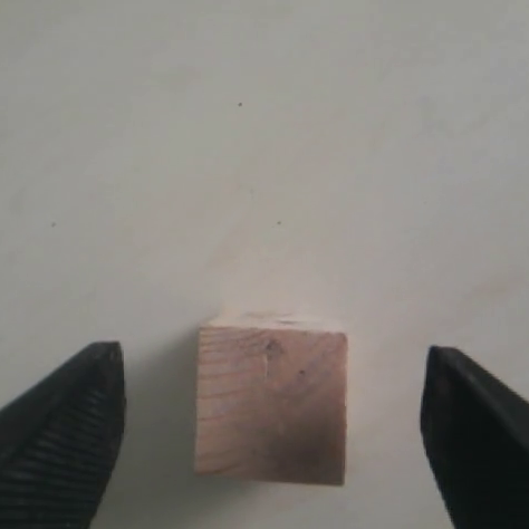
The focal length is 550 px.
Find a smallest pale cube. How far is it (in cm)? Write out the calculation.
Pixel: (271, 386)
Edge pixels: (196, 396), (345, 400)
Span in the image = √((345 − 196)² + (400 − 396)²) = 149 px
True span ≈ 3.7 cm
Distance from the camera = focal length × true span ÷ span in the image = 550 × 3.7 ÷ 149 = 13.7 cm
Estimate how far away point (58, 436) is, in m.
0.087
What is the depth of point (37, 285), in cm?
18.4
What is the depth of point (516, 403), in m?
0.093
